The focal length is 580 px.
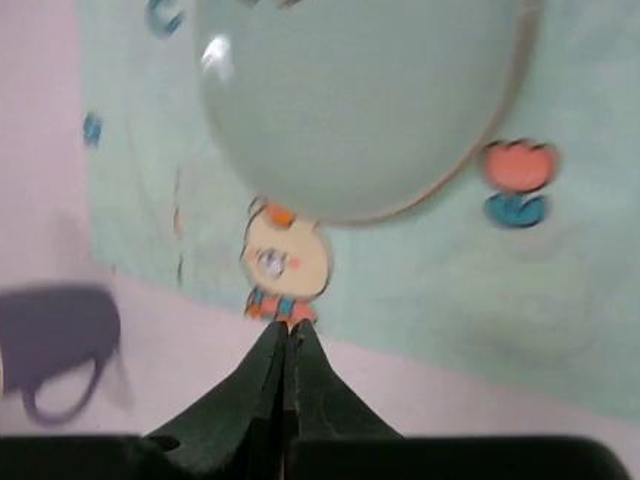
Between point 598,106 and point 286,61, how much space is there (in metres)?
0.163

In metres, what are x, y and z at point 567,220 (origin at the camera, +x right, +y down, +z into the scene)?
(0.101, -0.008, 0.239)

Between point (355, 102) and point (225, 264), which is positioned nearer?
point (355, 102)

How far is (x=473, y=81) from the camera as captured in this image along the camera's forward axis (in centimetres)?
25.6

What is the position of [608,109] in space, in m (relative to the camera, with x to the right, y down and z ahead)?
(0.110, -0.050, 0.224)

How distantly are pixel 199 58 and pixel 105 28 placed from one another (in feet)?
0.390

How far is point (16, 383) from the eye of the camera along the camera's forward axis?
0.415 metres

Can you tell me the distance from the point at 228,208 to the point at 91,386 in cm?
21.6

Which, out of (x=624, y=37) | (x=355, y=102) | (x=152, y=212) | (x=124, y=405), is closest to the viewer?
(x=624, y=37)

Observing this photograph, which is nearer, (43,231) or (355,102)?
(355,102)

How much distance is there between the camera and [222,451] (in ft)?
0.224

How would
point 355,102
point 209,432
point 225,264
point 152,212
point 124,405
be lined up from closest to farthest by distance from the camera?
point 209,432, point 355,102, point 225,264, point 152,212, point 124,405

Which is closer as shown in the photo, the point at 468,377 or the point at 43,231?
the point at 468,377

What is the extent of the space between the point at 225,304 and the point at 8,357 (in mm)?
165

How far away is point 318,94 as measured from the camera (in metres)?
0.310

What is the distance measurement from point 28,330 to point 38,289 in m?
0.043

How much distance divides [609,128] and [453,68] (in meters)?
0.071

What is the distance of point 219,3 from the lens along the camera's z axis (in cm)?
33.9

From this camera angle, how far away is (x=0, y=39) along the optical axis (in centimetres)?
54.9

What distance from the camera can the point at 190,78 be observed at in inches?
14.88

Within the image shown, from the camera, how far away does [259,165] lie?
1.139 feet

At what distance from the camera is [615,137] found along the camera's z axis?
223mm

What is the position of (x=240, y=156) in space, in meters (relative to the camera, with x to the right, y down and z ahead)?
(-0.049, -0.051, 0.356)
